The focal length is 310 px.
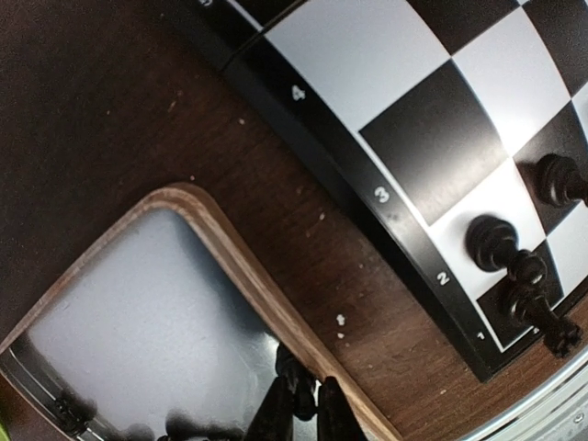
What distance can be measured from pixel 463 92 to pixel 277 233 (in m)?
0.066

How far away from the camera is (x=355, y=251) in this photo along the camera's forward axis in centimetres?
9.6

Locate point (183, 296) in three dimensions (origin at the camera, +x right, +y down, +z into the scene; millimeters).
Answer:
(-41, 23, 100)

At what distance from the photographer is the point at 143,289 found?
0.326 ft

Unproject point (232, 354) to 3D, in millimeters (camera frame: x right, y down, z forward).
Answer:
(-26, 47, 108)

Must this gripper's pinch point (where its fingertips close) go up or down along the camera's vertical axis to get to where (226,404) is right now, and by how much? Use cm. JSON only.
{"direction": "down", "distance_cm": 2.4}

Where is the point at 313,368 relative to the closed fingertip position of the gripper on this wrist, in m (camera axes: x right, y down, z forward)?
(0.003, -0.006, 0.003)

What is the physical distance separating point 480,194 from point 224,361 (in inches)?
4.14

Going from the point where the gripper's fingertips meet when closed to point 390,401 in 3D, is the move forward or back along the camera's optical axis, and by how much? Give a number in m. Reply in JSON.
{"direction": "forward", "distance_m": 0.028}

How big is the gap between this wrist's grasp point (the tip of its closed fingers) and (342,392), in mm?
18

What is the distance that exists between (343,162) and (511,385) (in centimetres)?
14.9

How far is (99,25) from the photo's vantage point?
0.231 feet

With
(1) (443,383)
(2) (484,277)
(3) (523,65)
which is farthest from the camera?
(1) (443,383)

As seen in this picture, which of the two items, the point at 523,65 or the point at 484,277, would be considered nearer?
the point at 523,65

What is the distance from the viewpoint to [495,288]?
0.084 metres

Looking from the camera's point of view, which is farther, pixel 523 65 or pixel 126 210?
pixel 126 210

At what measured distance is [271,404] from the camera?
0.240ft

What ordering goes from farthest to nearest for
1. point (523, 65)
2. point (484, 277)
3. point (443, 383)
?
1. point (443, 383)
2. point (484, 277)
3. point (523, 65)

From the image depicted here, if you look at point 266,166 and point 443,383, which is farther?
point 443,383

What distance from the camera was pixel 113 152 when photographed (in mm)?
85

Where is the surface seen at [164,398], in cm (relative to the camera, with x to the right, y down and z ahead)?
(-6.3, 7.8, 11.9)

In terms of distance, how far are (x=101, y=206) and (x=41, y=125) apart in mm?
40

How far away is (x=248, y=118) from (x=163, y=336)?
0.085m

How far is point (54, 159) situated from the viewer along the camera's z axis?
8.4 cm

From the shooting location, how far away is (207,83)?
79 mm

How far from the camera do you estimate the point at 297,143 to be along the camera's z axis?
0.071 m

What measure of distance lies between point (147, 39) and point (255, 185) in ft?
0.189
